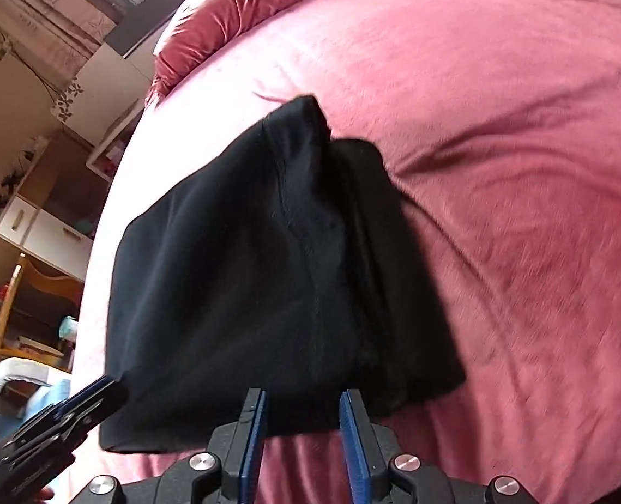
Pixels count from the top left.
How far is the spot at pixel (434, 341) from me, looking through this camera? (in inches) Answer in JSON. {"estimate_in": 6.3}
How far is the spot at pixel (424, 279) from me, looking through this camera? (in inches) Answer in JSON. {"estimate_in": 7.2}
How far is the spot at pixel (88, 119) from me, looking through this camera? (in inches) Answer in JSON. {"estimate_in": 65.3}
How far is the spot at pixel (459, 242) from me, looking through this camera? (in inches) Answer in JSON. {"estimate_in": 8.6}
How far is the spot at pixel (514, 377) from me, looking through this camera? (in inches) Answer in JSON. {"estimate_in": 6.2}
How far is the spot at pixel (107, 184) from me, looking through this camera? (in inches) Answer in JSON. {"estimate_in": 76.0}
